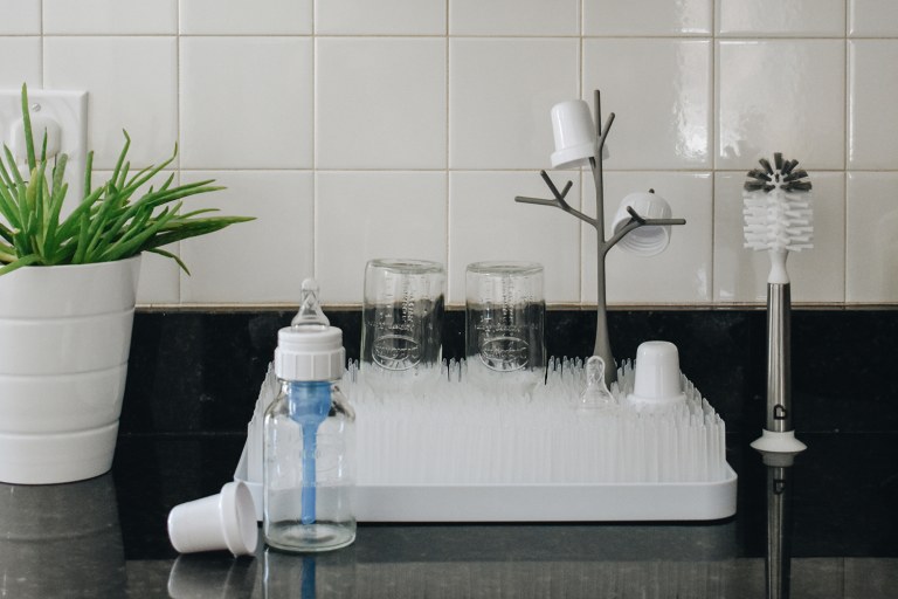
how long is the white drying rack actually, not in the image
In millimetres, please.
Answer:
~323 mm.
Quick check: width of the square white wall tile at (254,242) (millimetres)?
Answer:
~121 mm.
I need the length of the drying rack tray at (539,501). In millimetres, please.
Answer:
~328 mm.
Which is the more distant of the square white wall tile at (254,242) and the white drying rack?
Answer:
The square white wall tile.
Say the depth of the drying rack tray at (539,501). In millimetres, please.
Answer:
~1150 mm.
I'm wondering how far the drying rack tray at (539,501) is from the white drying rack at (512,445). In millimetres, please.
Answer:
~41 mm.
